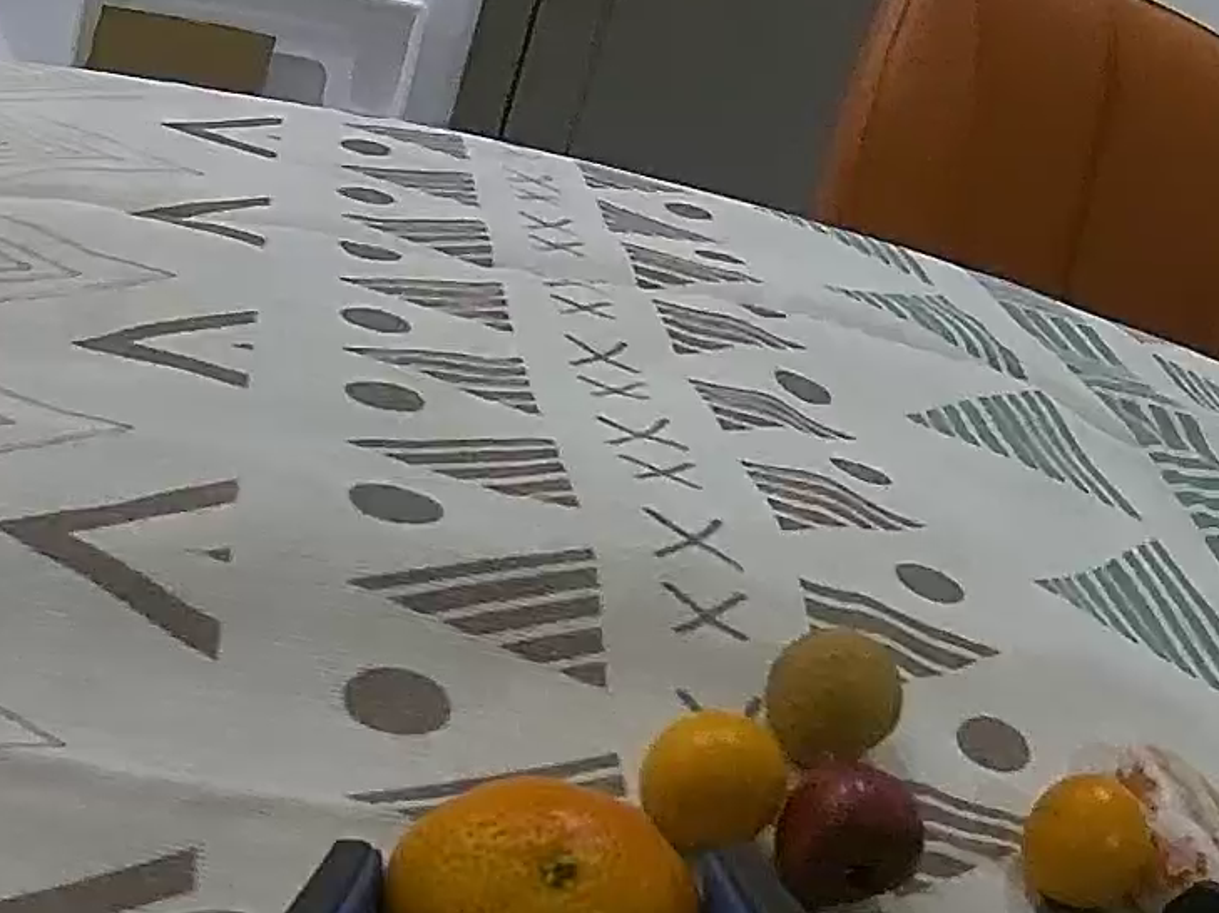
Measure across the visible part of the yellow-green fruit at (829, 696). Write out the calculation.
Actual span ≈ 2.6 cm
Edges: (765, 696), (902, 696)
Apparent span = 902 - 765 = 137 px
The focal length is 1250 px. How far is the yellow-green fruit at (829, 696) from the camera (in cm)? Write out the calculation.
Depth = focal length × actual span / apparent span = 1250 × 2.6 / 137 = 23.7 cm
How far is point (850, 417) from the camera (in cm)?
35.3
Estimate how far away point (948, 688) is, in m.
0.26
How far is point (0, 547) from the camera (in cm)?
20.8
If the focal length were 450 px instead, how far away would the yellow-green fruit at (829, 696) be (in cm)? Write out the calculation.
Depth = focal length × actual span / apparent span = 450 × 2.6 / 137 = 8.5 cm
